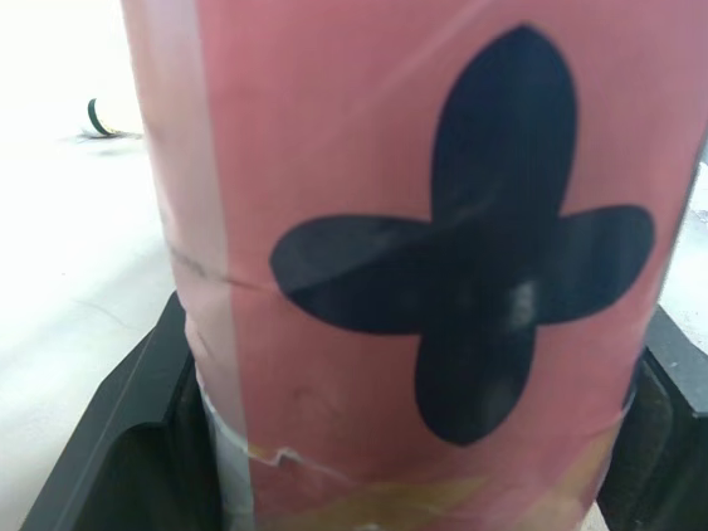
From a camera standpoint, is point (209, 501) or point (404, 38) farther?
point (209, 501)

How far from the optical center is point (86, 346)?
14.2cm

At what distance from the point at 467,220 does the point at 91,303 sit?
0.151 metres

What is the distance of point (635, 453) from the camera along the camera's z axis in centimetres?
6.4

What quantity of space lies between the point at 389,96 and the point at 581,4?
0.019m

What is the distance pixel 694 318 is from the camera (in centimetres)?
14.2

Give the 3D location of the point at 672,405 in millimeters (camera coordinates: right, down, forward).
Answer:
(39, 17, 60)

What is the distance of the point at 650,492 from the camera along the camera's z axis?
6.4cm

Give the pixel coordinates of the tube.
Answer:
[424, 274]

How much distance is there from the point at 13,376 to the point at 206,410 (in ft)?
0.328

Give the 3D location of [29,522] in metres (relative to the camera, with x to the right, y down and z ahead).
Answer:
(-0.036, 0.028, 0.054)

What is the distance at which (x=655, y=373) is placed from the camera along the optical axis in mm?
63

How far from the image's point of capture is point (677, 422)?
6.0 centimetres

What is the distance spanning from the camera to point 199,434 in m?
0.063

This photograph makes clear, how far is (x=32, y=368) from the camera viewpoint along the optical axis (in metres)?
0.133
